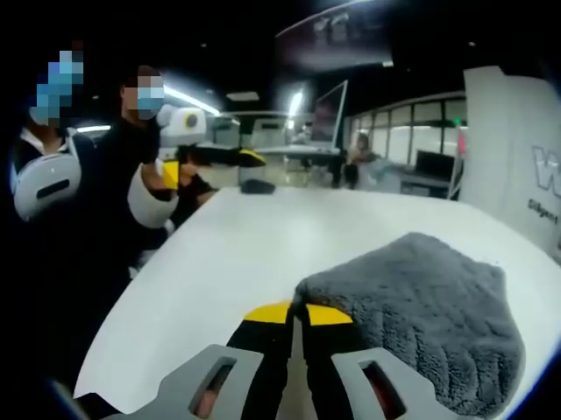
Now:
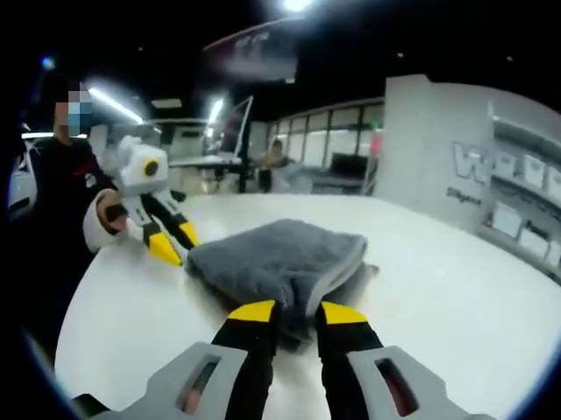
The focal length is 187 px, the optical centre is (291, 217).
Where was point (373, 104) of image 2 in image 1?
[454, 99]
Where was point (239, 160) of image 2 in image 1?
[337, 150]
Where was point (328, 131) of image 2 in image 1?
[411, 127]
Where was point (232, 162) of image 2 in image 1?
[330, 152]
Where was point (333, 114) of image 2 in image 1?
[415, 108]
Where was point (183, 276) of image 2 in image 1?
hidden
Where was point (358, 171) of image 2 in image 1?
[444, 172]
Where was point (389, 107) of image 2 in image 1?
[471, 102]
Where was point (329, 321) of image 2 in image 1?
on the gripper
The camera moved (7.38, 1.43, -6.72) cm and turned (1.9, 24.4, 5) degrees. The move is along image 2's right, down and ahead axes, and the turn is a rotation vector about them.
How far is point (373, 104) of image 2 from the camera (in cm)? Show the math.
Same point in image 1: (454, 99)
Lens distortion: too large to triangulate
Depth ~ 307.5 cm
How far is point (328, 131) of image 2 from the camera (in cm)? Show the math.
Same point in image 1: (411, 127)
Lens distortion: too large to triangulate
Depth ~ 423.8 cm
